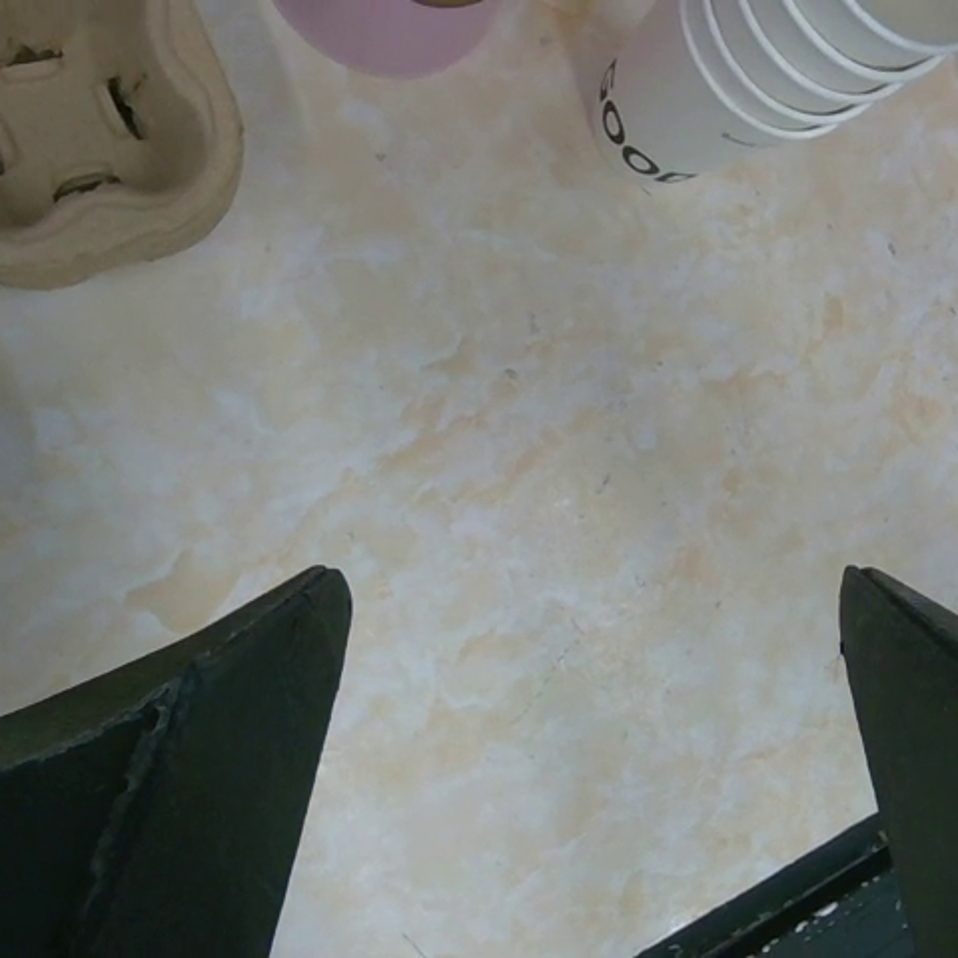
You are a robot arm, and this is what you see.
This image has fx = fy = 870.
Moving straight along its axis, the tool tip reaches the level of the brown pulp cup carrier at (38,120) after 20 cm.
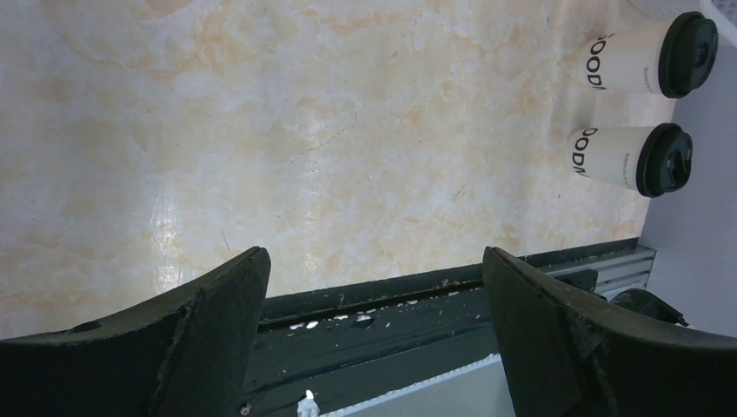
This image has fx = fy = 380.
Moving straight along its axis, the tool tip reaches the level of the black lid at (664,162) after 23 cm.
